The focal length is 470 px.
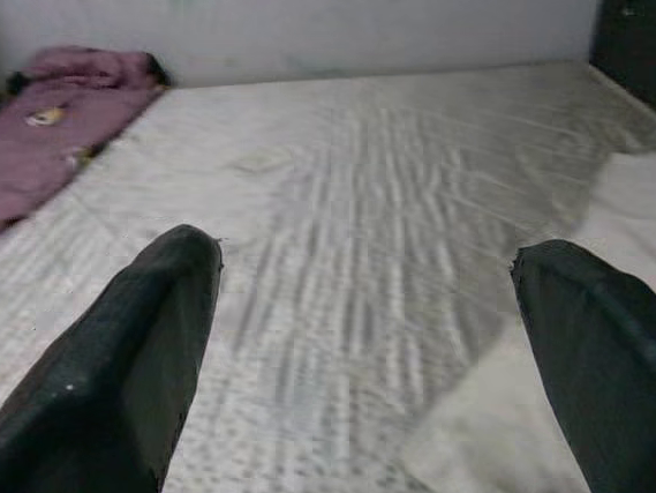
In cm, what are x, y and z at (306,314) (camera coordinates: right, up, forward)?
(-2.9, -8.9, 61.8)

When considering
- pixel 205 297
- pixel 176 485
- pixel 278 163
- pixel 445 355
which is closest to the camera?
pixel 205 297

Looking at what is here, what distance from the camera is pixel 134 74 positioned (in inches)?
51.98

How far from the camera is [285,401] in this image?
1.701 ft

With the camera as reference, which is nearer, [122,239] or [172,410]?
[172,410]

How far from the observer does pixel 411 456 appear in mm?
450

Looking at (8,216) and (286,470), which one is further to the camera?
(8,216)

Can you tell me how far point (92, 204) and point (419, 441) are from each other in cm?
75.9

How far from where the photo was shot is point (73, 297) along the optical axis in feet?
2.290

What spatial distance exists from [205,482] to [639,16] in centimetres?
121.9

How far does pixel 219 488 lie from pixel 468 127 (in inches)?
33.33

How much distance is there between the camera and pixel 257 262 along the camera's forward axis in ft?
2.342

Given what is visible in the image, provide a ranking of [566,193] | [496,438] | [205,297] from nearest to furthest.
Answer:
[205,297], [496,438], [566,193]

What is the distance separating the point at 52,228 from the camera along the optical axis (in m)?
0.860

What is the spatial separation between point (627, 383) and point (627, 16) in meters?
1.302

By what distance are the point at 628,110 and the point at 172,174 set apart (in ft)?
3.237

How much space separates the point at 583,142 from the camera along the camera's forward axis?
908 millimetres

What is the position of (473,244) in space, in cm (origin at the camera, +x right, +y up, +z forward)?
(21.8, 0.4, 70.1)

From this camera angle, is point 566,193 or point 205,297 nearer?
point 205,297

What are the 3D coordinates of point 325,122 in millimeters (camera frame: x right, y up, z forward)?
(-6, 294, 1106)

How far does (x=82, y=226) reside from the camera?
0.850 m

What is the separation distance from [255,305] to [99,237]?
0.362 metres

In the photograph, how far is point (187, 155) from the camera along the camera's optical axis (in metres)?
1.037
